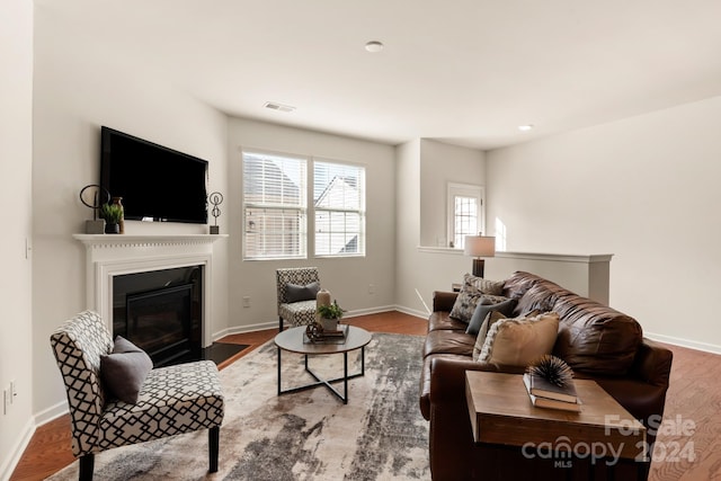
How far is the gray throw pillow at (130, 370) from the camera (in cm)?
172.0
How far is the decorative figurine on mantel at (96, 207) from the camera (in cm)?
266.8
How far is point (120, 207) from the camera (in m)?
2.770
